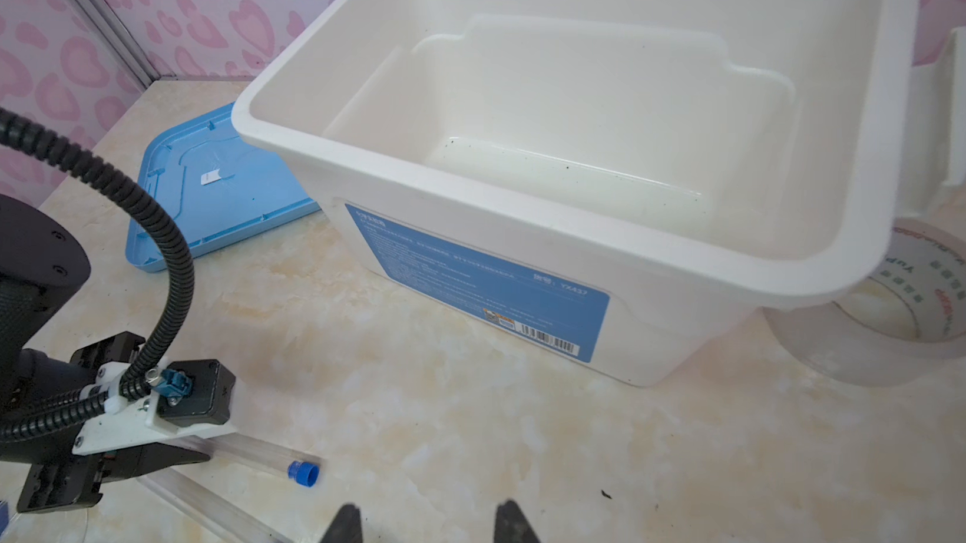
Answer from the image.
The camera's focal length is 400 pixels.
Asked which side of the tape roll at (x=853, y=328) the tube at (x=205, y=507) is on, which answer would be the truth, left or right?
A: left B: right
A
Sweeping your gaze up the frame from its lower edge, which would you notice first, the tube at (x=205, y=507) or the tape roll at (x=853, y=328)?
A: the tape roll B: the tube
B
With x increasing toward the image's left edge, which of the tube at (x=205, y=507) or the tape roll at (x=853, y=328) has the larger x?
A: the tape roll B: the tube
B
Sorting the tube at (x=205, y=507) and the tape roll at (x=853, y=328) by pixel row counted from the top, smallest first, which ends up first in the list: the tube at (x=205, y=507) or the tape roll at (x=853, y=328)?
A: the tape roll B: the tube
A
